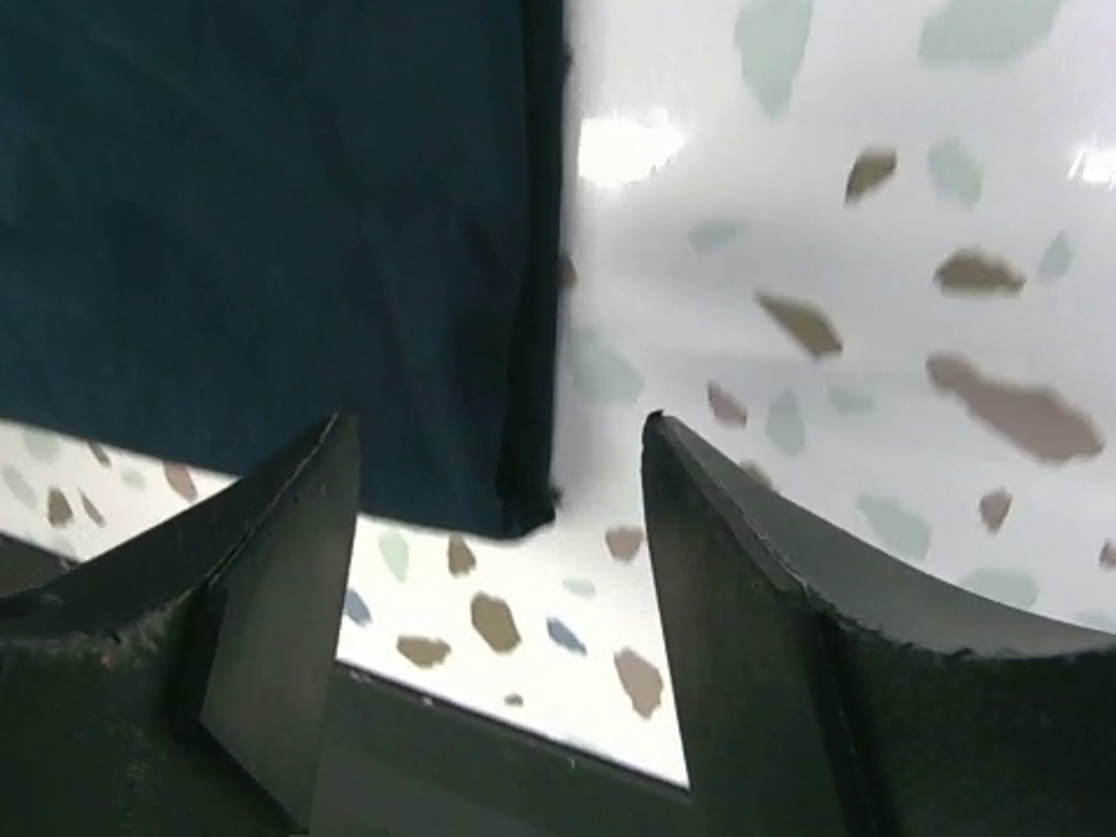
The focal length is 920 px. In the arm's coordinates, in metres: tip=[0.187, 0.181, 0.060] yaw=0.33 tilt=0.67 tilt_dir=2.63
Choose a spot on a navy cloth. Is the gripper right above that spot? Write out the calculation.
Navy cloth: pixel (166, 126)
Where the gripper would land: (617, 329)
Gap right in the picture ≈ -0.111 m
Gap up in the picture ≈ 0.036 m
Picture right, in the arm's axes = (cos(yaw), sin(yaw)) = (cos(0.33), sin(0.33)) = (0.946, 0.324)
Picture up, in the arm's axes = (-sin(yaw), cos(yaw)) = (-0.324, 0.946)
Move = gap right × picture right + gap up × picture up = -0.111 × (0.946, 0.324) + 0.036 × (-0.324, 0.946) = (-0.117, -0.002) m
New position = tip + move = (0.187, 0.181) + (-0.117, -0.002) = (0.070, 0.179) m
Length of the move = √((-0.117)² + (-0.002)²) = 0.117 m
Lined up (within 0.02 m)? 0.117 ≥ 0.02, so no
